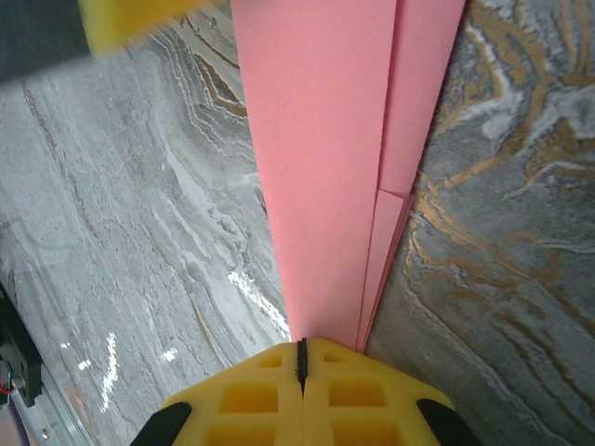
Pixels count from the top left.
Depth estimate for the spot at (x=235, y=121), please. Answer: 97 mm.
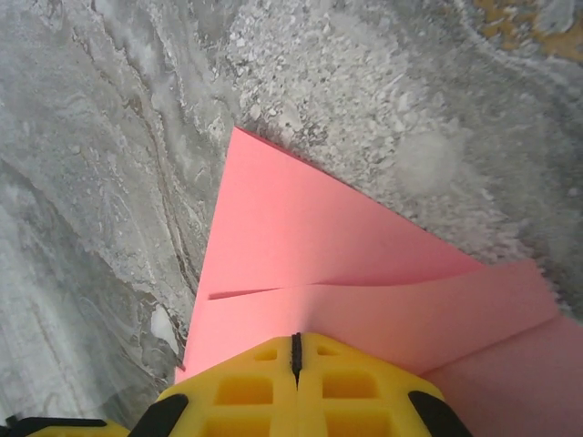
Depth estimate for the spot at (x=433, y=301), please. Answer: 70 mm.
